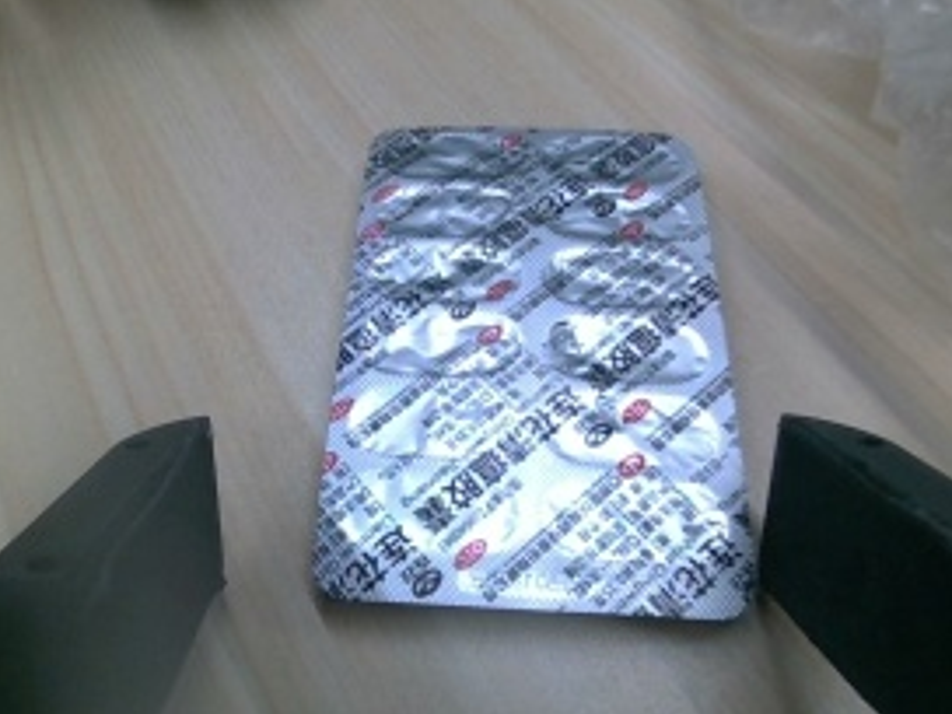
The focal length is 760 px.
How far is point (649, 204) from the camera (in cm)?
13.1
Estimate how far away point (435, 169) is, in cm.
13.8
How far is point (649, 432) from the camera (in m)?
0.110
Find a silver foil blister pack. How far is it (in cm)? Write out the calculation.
Position in the image: (533, 488)
Endpoints: (339, 359), (731, 379)
Span in pixels = sqrt((731 - 339)**2 + (379 - 359)**2) = 393 px
True span ~ 6.0 cm
Depth = focal length * true span / span in pixels = 760 * 6.0 / 393 = 11.6 cm
